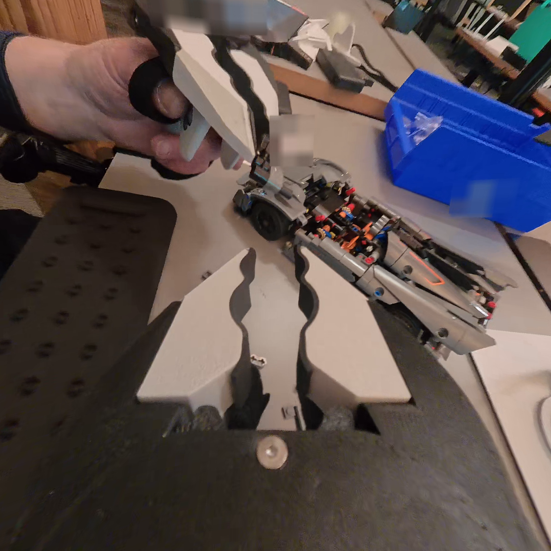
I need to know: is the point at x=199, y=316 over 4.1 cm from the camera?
yes
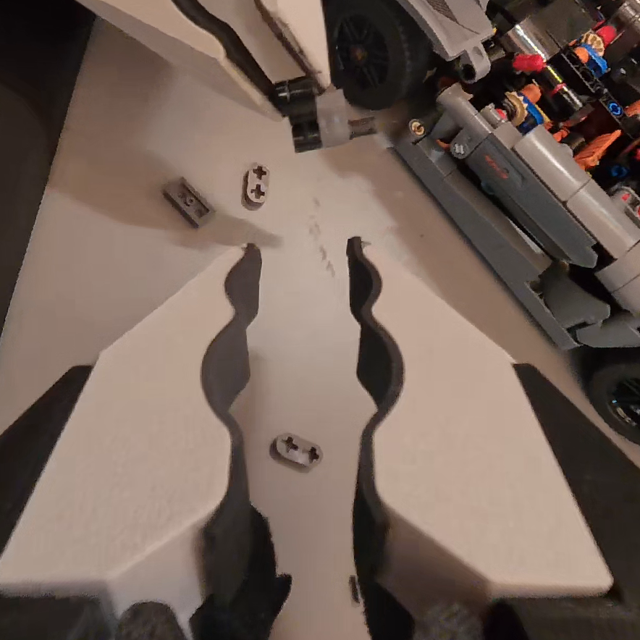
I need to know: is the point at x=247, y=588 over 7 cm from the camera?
yes
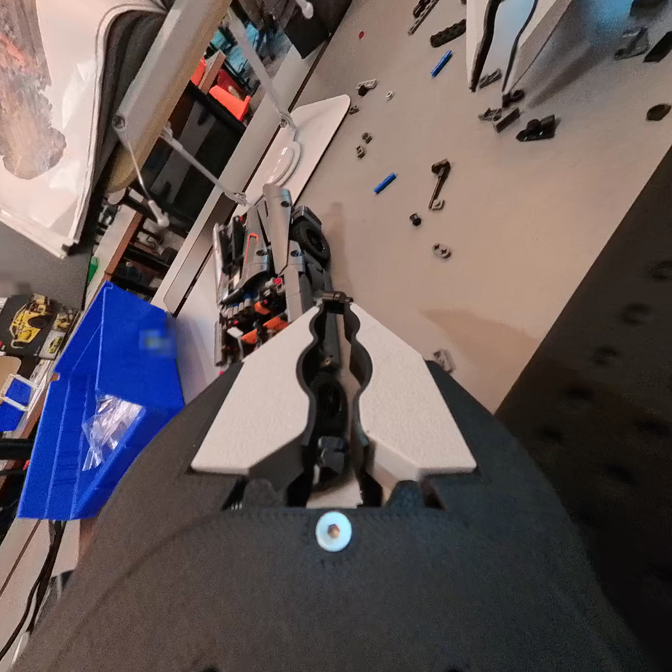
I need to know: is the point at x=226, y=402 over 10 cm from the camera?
no
